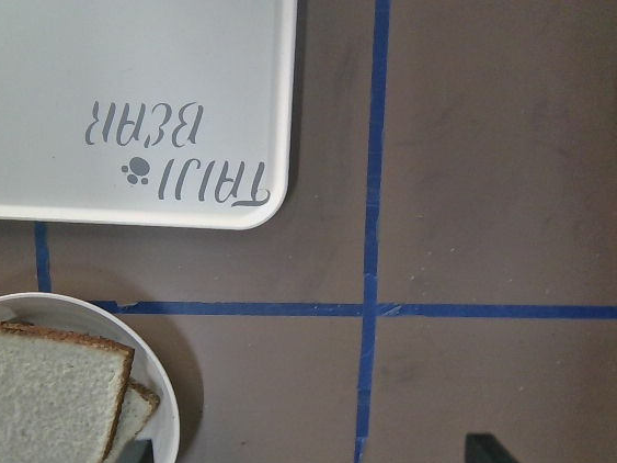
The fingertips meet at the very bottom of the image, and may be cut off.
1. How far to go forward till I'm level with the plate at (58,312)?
21.3 centimetres
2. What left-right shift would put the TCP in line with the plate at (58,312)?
left by 16.6 centimetres
